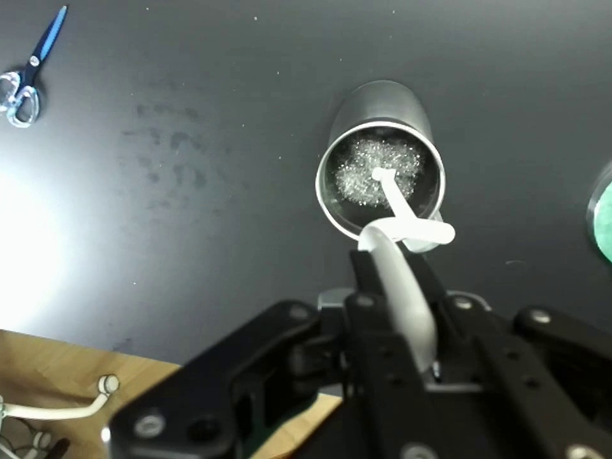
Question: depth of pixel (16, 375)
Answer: Somewhere near 179.7 centimetres.

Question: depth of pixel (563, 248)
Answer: Somewhere near 54.7 centimetres.

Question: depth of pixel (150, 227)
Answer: Somewhere near 61.8 centimetres.

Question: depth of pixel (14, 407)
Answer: Somewhere near 148.2 centimetres.

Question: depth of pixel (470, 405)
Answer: Somewhere near 9.2 centimetres.

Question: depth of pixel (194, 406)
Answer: Somewhere near 8.7 centimetres.

